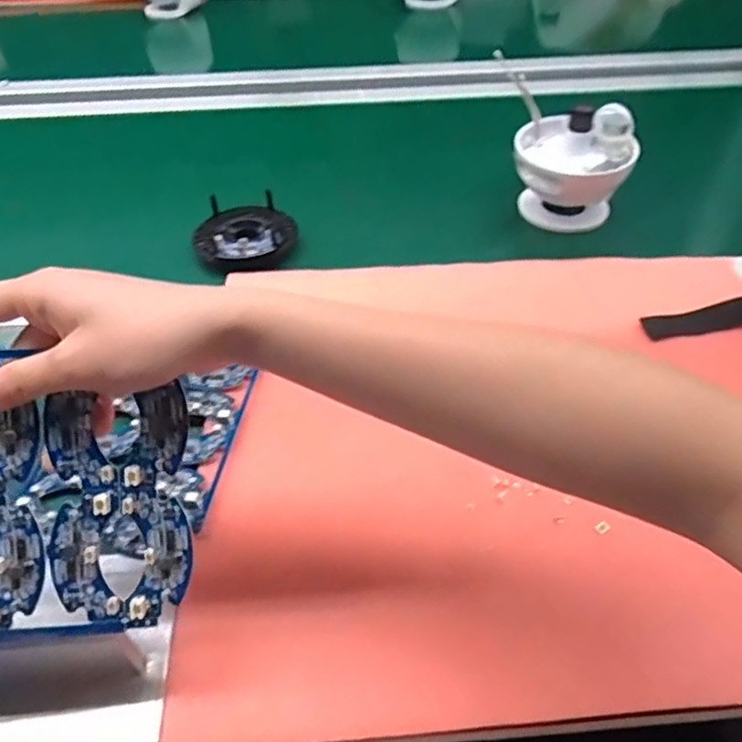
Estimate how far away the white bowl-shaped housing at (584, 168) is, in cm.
65.6
